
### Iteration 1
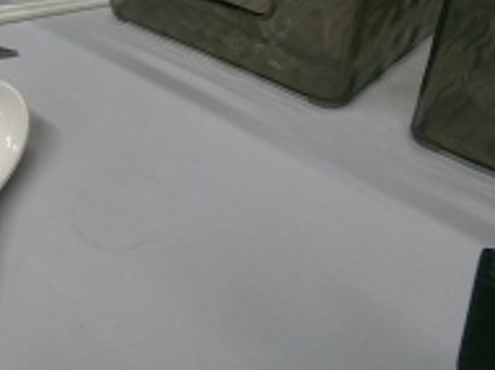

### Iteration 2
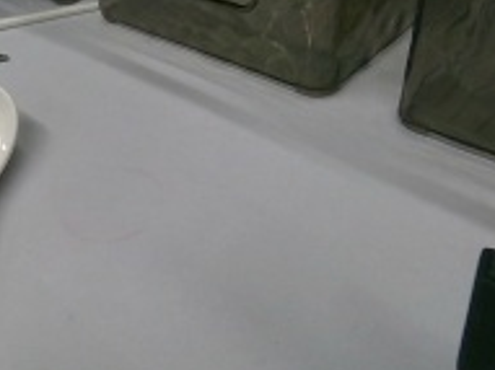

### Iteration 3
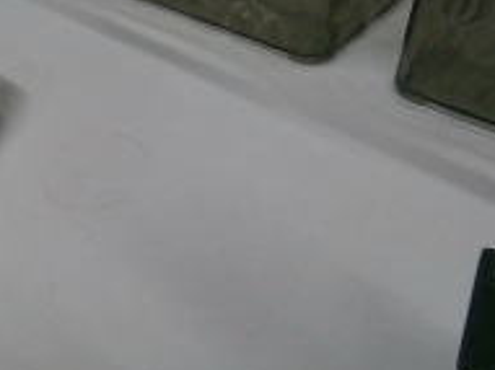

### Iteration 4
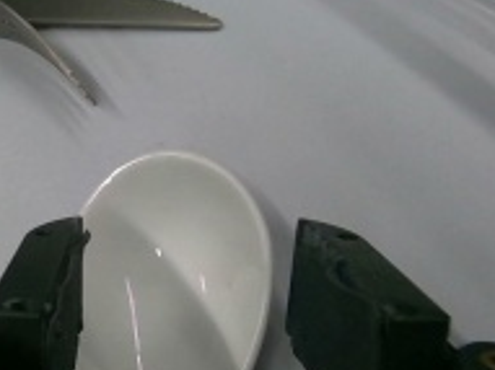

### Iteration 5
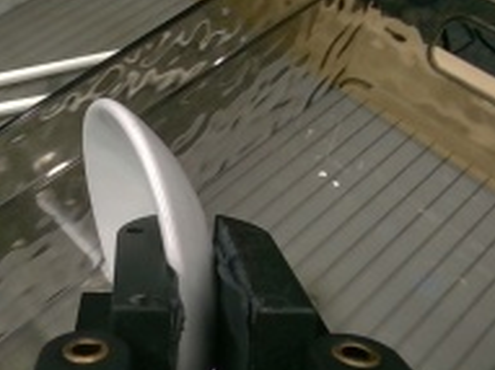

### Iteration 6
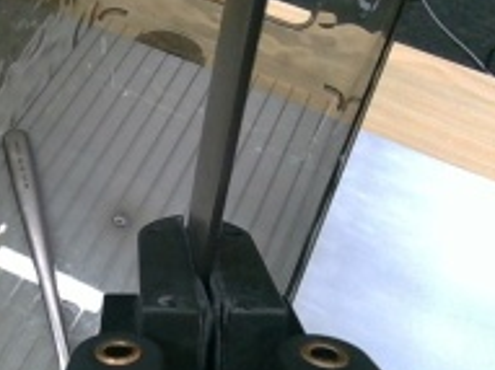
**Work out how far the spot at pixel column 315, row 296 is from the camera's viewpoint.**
The depth is 25.8cm.

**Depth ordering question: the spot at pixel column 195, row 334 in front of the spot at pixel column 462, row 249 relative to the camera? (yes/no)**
yes

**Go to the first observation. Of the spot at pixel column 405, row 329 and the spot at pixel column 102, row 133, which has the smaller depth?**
It's the spot at pixel column 405, row 329.

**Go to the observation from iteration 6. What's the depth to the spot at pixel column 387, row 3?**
Maybe 27.9cm.

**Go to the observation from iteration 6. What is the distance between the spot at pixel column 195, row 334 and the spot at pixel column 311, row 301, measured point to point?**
About 18.6cm, straight-line.

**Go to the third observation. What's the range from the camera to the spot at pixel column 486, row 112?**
Looks like 20.9cm.

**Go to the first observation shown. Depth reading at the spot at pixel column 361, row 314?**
The spot at pixel column 361, row 314 sits about 17.6cm away.

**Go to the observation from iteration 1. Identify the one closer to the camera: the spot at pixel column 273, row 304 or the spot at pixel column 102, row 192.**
It's the spot at pixel column 273, row 304.

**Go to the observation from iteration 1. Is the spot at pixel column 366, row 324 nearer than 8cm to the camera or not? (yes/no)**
no

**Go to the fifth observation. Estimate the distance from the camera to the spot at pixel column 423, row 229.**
Estimated at 27.5cm.

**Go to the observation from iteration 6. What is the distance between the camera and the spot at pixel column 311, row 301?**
Its depth is about 25.6cm.

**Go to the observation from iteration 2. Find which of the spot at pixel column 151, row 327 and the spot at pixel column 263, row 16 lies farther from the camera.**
the spot at pixel column 263, row 16

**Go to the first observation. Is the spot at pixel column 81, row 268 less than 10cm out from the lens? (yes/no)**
no

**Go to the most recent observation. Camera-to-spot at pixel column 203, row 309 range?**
I'd estimate 7.8cm.

